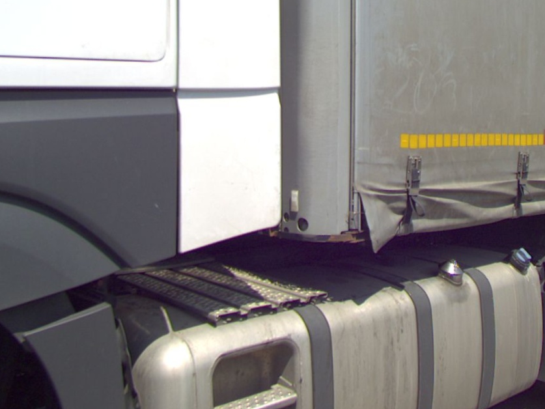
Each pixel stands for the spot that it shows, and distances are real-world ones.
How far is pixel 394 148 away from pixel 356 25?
52cm

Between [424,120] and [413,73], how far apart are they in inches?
7.8

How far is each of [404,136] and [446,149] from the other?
0.39 m

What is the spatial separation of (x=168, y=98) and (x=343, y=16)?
0.60 metres

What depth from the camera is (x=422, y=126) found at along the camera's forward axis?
96.3 inches

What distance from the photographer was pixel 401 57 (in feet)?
7.29

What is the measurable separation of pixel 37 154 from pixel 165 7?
1.58ft

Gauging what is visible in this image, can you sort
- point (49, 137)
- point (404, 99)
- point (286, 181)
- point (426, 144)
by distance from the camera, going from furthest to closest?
point (286, 181)
point (426, 144)
point (404, 99)
point (49, 137)

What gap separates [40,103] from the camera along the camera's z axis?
154 cm

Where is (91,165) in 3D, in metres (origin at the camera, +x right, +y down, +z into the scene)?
(-0.44, -0.09, 1.58)

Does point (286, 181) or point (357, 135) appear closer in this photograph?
point (357, 135)

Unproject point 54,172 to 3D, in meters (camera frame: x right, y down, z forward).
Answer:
(-0.51, -0.07, 1.53)

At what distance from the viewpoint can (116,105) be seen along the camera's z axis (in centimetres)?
162

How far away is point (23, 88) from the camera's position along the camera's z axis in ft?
4.96

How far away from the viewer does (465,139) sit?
257 cm

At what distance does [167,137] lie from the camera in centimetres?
167

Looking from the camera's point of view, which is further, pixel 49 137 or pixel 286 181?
pixel 286 181

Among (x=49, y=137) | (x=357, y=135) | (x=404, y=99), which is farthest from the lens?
(x=404, y=99)

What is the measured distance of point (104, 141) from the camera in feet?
5.36

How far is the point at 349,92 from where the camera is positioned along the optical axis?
2386 mm

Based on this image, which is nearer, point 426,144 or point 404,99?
point 404,99

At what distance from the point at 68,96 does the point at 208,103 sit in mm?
389

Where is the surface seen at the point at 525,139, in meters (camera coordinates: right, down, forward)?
(1.13, -0.28, 2.83)
